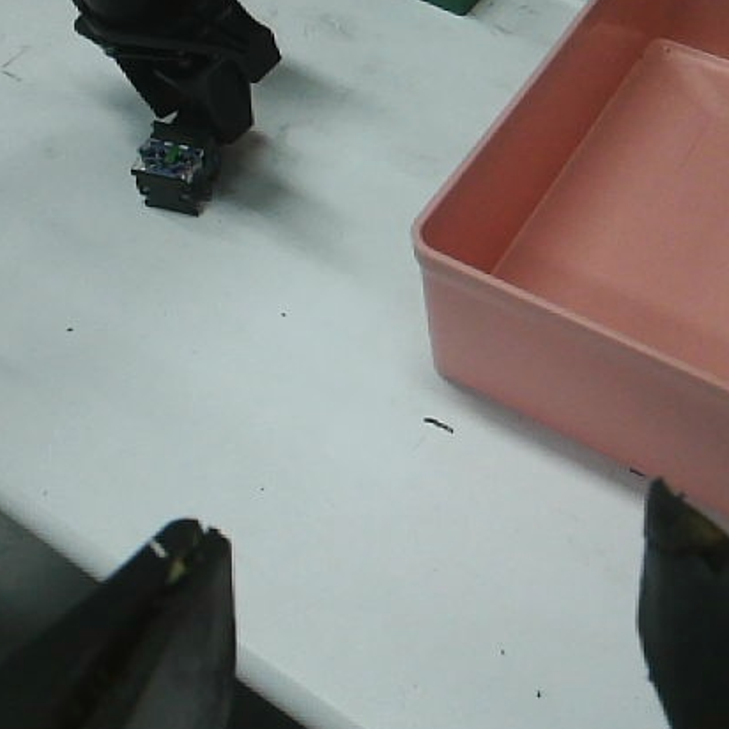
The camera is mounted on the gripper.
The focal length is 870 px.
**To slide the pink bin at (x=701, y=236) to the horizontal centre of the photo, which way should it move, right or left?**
left

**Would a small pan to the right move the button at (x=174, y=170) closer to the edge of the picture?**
yes

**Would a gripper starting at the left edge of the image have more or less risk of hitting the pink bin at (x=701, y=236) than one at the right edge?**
less

